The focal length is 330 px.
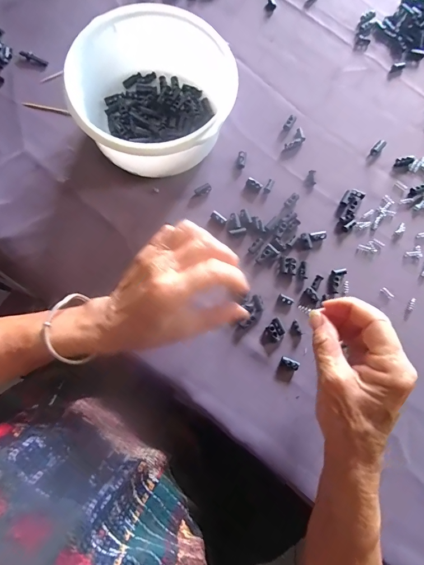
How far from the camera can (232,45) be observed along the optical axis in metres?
0.404

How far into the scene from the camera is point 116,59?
372mm

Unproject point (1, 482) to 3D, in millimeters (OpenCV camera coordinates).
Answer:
(-141, 134, 222)

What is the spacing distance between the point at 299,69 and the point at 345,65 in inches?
2.29

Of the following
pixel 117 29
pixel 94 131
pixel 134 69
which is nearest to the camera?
pixel 94 131

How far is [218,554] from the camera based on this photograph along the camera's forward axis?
0.544 metres

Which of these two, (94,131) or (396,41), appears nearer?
(94,131)

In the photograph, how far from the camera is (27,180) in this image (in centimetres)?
36.1

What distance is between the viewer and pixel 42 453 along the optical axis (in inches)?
10.16

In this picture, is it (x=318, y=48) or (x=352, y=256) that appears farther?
(x=318, y=48)

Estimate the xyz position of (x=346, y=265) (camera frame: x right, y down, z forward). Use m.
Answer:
(0.146, -0.019, 0.367)

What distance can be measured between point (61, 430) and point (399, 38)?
22.92 inches

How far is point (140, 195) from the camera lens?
1.224 feet

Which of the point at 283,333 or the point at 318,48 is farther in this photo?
the point at 318,48

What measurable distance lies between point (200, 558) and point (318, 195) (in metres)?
0.366

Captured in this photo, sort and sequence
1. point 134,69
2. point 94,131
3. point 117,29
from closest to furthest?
point 94,131, point 117,29, point 134,69

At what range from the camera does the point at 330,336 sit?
260 mm

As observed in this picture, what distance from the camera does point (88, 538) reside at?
229mm

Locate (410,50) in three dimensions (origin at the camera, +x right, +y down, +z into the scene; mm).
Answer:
(247, -289, 416)

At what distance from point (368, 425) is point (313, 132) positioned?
0.320m

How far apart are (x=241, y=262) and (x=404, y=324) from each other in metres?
0.183

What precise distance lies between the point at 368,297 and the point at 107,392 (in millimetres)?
484

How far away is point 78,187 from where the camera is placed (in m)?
0.370
